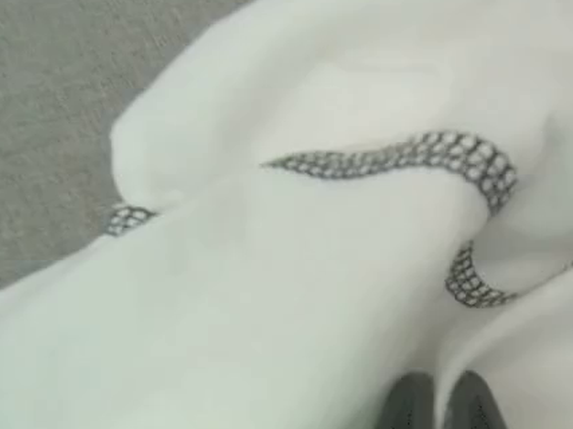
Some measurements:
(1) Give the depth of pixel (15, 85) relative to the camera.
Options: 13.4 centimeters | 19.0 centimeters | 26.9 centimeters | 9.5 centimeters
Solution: 19.0 centimeters
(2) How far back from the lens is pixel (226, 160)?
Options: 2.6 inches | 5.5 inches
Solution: 5.5 inches
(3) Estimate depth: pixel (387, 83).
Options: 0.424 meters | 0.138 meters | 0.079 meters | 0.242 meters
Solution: 0.138 meters
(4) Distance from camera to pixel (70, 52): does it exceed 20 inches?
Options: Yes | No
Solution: No
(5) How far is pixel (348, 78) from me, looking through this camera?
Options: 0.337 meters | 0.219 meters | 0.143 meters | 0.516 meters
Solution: 0.143 meters
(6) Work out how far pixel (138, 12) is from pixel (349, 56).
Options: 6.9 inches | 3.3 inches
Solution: 3.3 inches
